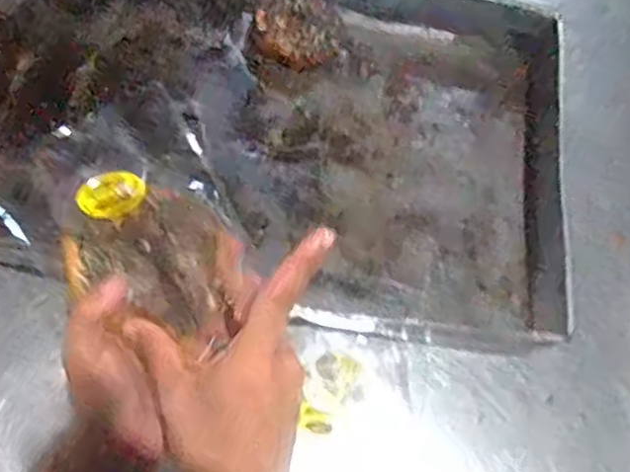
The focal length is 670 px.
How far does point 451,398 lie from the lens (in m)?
0.613

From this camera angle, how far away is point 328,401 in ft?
1.943

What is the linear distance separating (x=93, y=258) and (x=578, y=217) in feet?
1.694

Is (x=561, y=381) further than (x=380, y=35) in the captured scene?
No

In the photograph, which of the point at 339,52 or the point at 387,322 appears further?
the point at 339,52

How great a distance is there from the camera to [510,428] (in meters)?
0.618

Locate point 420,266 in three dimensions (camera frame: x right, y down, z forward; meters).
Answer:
(0.094, 0.028, 0.657)

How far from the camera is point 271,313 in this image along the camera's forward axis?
31.6 cm

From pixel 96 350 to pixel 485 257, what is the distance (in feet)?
1.417

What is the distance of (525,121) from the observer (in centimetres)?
74.2

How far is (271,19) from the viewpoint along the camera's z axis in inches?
27.38

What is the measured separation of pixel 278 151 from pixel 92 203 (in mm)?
331

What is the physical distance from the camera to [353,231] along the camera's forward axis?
0.660 metres

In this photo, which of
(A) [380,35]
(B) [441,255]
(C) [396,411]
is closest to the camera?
(C) [396,411]

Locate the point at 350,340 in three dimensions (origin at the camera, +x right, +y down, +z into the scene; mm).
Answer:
(27, 91, 608)

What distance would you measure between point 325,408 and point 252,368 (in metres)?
0.291

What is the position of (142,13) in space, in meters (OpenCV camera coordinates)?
(-0.187, -0.242, 0.695)

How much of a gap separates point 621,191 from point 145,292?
56.6 cm

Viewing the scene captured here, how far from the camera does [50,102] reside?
2.189 feet

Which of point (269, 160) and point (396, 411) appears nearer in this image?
point (396, 411)

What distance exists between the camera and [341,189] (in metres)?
0.677

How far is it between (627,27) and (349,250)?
447mm

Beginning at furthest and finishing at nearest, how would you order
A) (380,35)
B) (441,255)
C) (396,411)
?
(380,35), (441,255), (396,411)
